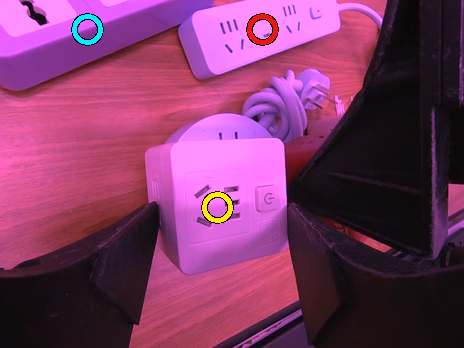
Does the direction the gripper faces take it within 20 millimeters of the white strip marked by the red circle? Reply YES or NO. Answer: NO
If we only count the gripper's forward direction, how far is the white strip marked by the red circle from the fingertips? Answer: approx. 150 millimeters
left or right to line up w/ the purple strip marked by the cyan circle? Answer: left
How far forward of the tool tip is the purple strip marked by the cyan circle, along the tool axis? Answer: approx. 72 millimeters
